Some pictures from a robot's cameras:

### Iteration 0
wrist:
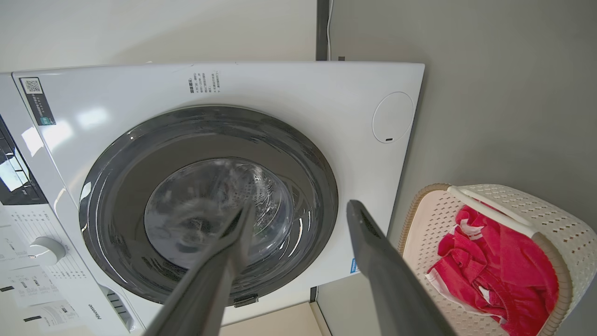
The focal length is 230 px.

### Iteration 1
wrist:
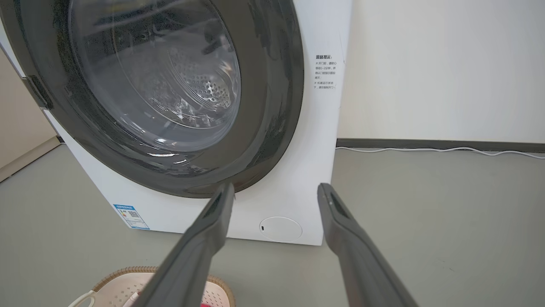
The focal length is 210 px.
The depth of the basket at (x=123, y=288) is 42 cm.
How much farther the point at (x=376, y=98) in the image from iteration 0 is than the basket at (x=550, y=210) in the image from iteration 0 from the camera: 18 cm.
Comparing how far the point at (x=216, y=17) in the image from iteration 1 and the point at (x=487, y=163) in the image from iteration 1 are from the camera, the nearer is the point at (x=216, y=17) in the image from iteration 1.
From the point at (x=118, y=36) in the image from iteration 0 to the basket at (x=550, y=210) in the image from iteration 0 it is 93 cm.
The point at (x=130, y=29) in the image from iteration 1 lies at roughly 32 cm from the camera.
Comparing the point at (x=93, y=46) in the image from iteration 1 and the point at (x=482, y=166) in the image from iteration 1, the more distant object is the point at (x=482, y=166) in the image from iteration 1.
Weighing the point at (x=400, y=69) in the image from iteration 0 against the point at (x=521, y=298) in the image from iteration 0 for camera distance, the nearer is the point at (x=521, y=298) in the image from iteration 0.
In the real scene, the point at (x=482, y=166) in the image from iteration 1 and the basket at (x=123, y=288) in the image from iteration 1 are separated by 116 cm, point to point.
